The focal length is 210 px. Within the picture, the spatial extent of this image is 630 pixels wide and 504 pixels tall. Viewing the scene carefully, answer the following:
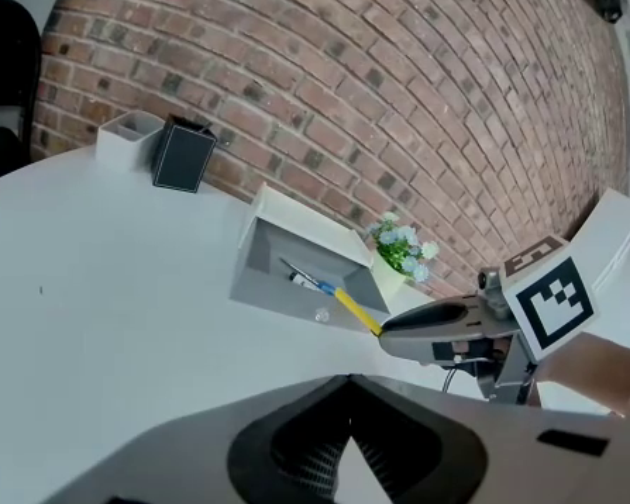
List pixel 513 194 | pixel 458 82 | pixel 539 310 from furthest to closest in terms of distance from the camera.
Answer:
pixel 513 194
pixel 458 82
pixel 539 310

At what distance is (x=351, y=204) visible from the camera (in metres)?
0.559

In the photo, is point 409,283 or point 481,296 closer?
point 481,296

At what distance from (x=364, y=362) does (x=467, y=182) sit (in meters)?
0.617

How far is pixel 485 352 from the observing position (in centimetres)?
13.3

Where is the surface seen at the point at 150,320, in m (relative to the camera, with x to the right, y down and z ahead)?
(-0.159, 0.062, 0.174)

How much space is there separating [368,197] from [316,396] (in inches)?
21.23

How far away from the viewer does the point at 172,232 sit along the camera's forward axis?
285mm

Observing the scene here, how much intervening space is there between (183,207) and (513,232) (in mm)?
1124

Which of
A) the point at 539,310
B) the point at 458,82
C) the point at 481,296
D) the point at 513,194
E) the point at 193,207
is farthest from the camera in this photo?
the point at 513,194

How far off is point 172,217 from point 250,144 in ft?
0.808

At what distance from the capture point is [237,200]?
0.491 m

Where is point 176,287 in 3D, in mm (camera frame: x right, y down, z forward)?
(-157, 38, 221)

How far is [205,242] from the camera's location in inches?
12.23

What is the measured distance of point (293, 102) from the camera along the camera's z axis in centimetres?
41.6

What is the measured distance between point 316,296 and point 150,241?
23.0 cm

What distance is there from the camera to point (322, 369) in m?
0.235

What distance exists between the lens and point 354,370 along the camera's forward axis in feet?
0.849

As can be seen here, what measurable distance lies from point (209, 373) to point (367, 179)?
51.9 centimetres

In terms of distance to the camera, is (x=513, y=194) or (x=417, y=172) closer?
(x=417, y=172)

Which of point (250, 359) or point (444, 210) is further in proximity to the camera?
point (444, 210)

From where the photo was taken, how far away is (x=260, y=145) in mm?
458

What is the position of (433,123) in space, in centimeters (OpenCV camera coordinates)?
(29.5, -34.1, 45.6)
